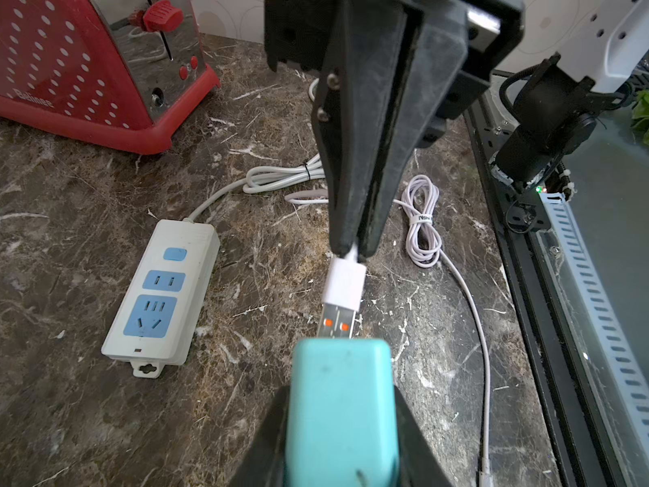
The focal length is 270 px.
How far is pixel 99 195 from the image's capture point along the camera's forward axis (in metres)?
0.338

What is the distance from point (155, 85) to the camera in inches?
13.09

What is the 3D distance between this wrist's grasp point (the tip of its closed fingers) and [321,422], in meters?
0.034

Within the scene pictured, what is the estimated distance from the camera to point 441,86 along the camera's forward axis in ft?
0.304

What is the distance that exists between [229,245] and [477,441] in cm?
31.1

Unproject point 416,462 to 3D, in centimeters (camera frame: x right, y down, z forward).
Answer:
(2.1, 4.6, 6.1)

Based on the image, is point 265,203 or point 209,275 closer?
point 209,275

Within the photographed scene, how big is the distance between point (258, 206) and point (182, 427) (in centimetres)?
22.4

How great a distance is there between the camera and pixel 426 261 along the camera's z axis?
332 millimetres

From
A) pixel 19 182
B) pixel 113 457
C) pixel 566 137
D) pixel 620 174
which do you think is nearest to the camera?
pixel 113 457

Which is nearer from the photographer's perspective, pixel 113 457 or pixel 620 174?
pixel 113 457

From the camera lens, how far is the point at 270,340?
0.894 ft

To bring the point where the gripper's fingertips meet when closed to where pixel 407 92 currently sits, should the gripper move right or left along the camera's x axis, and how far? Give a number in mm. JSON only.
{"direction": "right", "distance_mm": 24}

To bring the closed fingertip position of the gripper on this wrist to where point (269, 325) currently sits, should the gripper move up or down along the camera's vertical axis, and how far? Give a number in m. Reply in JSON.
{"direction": "down", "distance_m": 0.027}

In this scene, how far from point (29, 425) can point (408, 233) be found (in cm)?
38.6

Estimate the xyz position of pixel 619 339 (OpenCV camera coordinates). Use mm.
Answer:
(344, 105, 299)

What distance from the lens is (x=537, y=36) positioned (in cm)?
53.7

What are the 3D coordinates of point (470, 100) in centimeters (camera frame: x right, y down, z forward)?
(7.1, -6.4, 12.8)

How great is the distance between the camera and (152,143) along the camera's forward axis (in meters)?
0.348

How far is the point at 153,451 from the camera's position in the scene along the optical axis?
22.4 cm

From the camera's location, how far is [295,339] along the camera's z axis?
0.900 ft

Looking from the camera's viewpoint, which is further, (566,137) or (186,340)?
(566,137)

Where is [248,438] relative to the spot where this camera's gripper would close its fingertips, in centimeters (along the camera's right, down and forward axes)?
(-6.8, 10.3, 13.8)

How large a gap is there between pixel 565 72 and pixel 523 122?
5.9 cm

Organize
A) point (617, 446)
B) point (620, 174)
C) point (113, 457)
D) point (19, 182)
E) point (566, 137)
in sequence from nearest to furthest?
point (113, 457) → point (617, 446) → point (566, 137) → point (19, 182) → point (620, 174)

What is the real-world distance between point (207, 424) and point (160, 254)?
151mm

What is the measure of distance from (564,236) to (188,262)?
480 millimetres
